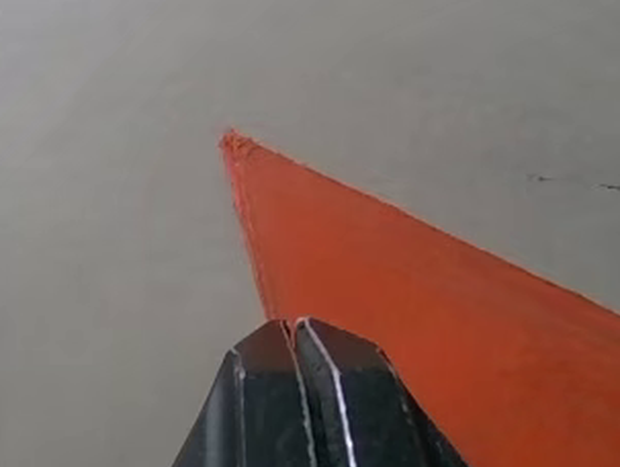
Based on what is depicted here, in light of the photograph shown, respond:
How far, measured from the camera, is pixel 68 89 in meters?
0.135

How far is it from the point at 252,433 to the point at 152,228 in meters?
0.056

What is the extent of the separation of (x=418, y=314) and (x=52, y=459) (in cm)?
5.3

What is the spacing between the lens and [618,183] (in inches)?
5.13

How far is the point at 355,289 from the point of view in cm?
11.6

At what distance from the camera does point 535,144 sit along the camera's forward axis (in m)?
0.135

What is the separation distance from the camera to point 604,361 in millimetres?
111

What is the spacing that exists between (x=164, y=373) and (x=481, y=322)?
45 millimetres

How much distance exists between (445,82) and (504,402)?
6.0 centimetres

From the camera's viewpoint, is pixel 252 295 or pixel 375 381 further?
pixel 252 295

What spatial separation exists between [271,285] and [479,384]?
31 millimetres

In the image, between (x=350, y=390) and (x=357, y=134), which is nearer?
(x=350, y=390)

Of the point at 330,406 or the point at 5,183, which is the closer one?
the point at 330,406

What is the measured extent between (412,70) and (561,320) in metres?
0.052

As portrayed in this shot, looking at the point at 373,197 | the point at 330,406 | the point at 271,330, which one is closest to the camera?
the point at 330,406

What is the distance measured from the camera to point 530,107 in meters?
0.140

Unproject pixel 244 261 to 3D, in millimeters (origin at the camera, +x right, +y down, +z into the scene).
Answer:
(-10, 4, 116)

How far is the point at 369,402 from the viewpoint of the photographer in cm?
7.2

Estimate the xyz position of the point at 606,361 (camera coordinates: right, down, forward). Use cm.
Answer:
(4.0, 1.7, 11.1)

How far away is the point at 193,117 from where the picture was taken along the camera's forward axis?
5.24 inches

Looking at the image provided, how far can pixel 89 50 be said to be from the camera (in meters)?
0.142

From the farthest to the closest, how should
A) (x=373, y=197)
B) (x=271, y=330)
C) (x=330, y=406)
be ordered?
(x=373, y=197)
(x=271, y=330)
(x=330, y=406)

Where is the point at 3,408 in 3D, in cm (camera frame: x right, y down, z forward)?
(-3.9, 2.2, 9.7)
